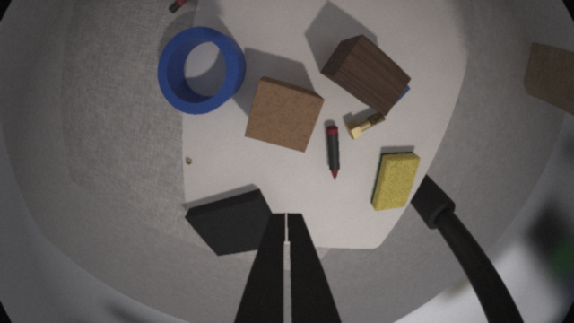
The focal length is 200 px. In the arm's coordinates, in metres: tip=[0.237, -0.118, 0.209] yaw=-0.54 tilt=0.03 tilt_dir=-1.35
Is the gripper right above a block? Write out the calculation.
Block: pixel (366, 74)
Going straight down, the gripper lands at: (283, 129)
Error right in the picture ≈ 0.083 m
Error up in the picture ≈ 0.065 m
Picture right, in the arm's axes = (cos(yaw), sin(yaw)) = (cos(-0.54), sin(-0.54)) = (0.858, -0.514)
Picture up, in the arm's axes = (-sin(yaw), cos(yaw)) = (0.514, 0.858)
Move = error right * picture right + error up * picture up = 0.083 * (0.858, -0.514) + 0.065 * (0.514, 0.858) = (0.105, 0.013) m
Goal = tip + move = (0.237, -0.118) + (0.105, 0.013) = (0.342, -0.105) m
Distance to move = sqrt(0.105^2 + 0.013^2) = 0.106 m
Lined up (within 0.02 m)? 0.106 >= 0.02, so no
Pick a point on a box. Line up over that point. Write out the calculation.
Box: pixel (283, 114)
Going straight down, the gripper lands at: (283, 129)
Error right in the picture ≈ 0.001 m
Error up in the picture ≈ 0.017 m
Picture right, in the arm's axes = (cos(yaw), sin(yaw)) = (cos(-0.54), sin(-0.54)) = (0.858, -0.514)
Picture up, in the arm's axes = (-sin(yaw), cos(yaw)) = (0.514, 0.858)
Move = error right * picture right + error up * picture up = 0.001 * (0.858, -0.514) + 0.017 * (0.514, 0.858) = (0.010, 0.014) m
Goal = tip + move = (0.237, -0.118) + (0.010, 0.014) = (0.247, -0.104) m
Distance to move = sqrt(0.010^2 + 0.014^2) = 0.017 m
Lined up already (within 0.02 m)? 0.017 < 0.02, so yes
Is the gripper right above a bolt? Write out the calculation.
Bolt: pixel (363, 125)
Going straight down, the gripper lands at: (283, 129)
Error right in the picture ≈ 0.111 m
Error up in the picture ≈ -0.007 m, ignoring height (the point only appears above the landing spot because of the viewpoint)
Picture right, in the arm's axes = (cos(yaw), sin(yaw)) = (cos(-0.54), sin(-0.54)) = (0.858, -0.514)
Picture up, in the arm's axes = (-sin(yaw), cos(yaw)) = (0.514, 0.858)
Move = error right * picture right + error up * picture up = 0.111 * (0.858, -0.514) + (-0.007) * (0.514, 0.858) = (0.092, -0.063) m
Goal = tip + move = (0.237, -0.118) + (0.092, -0.063) = (0.329, -0.181) m
Distance to move = sqrt(0.092^2 + (-0.063)^2) = 0.112 m
Lined up (within 0.02 m)? 0.112 >= 0.02, so no
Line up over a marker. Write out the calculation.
Marker: pixel (333, 150)
Going straight down, the gripper lands at: (283, 129)
Error right in the picture ≈ 0.071 m
Error up in the picture ≈ -0.047 m
Picture right, in the arm's axes = (cos(yaw), sin(yaw)) = (cos(-0.54), sin(-0.54)) = (0.858, -0.514)
Picture up, in the arm's axes = (-sin(yaw), cos(yaw)) = (0.514, 0.858)
Move = error right * picture right + error up * picture up = 0.071 * (0.858, -0.514) + (-0.047) * (0.514, 0.858) = (0.037, -0.077) m
Goal = tip + move = (0.237, -0.118) + (0.037, -0.077) = (0.274, -0.195) m
Distance to move = sqrt(0.037^2 + (-0.077)^2) = 0.085 m
Lined up already (within 0.02 m)? 0.085 >= 0.02, so no
